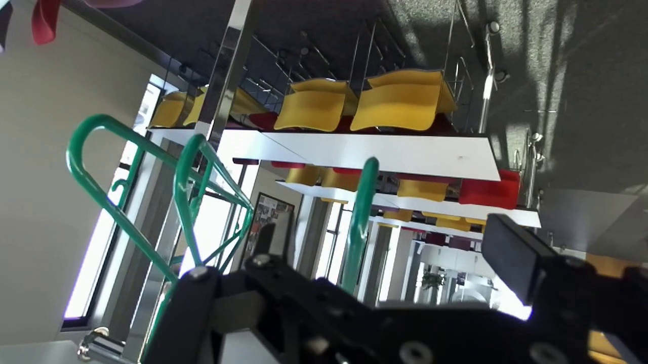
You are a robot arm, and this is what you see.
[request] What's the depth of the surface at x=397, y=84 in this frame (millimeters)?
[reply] 1934 mm.
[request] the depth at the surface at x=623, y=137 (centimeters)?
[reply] 279.6 cm.
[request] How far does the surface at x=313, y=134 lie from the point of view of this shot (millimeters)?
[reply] 2305 mm.
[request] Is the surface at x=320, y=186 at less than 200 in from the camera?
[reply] Yep.
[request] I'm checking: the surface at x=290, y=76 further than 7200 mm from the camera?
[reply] Nope.
